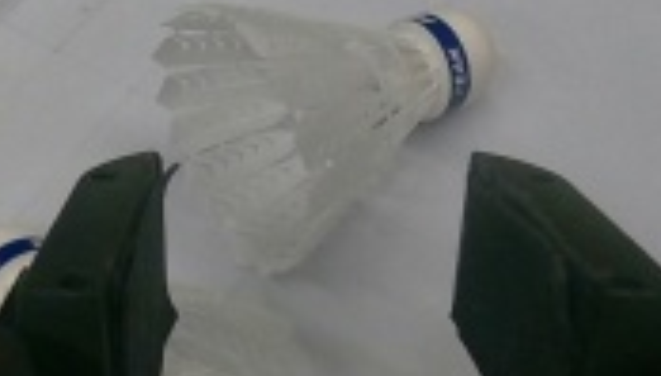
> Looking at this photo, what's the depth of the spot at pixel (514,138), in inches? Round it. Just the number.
8
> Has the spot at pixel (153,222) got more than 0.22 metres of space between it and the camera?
No
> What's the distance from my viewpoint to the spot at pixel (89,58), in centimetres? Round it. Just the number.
24
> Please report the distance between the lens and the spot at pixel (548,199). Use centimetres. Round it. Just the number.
9
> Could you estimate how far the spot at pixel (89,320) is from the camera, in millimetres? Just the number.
71
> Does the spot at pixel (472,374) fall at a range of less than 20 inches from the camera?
Yes
